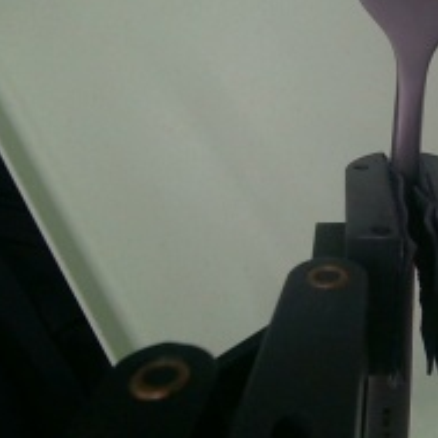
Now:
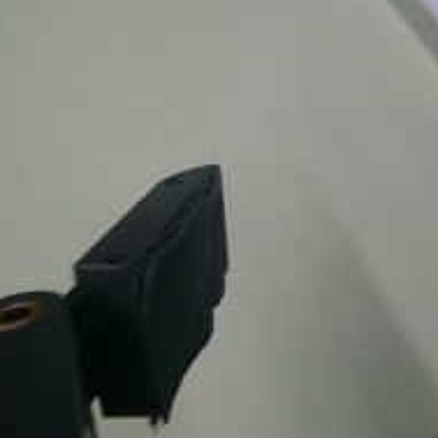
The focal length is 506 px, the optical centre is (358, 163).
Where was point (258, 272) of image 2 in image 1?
[388, 106]
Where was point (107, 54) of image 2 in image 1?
out of view
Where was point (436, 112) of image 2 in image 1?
out of view
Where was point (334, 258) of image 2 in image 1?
out of view
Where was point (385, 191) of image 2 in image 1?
out of view
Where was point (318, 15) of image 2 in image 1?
out of view
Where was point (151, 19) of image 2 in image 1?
out of view
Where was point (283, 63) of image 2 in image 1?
out of view
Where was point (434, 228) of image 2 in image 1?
out of view
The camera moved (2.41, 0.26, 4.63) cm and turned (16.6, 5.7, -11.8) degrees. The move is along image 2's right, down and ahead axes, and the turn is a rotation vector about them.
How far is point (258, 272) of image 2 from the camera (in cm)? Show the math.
In image 1: (388, 106)
Lens distortion: small
Corrected for the turn = (388, 106) rotated by (-16.6, -5.7, 11.8) degrees = (334, 255)
Parallax in x = 334 - 258 = 76 px
Pixels from centre = 334 - 358 = -24 px
Depth = (focal length * move right - pixels from centre * move ahead) / parallax = (506 * 2.41 - (-24) * 4.63) / 76 = (1219.46 - (-111.12)) / 76 = 1330.58 / 76 = 17.5 cm
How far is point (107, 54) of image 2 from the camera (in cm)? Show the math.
In image 1: out of view, so can't triangulate
Depth ≈ 22.3 cm
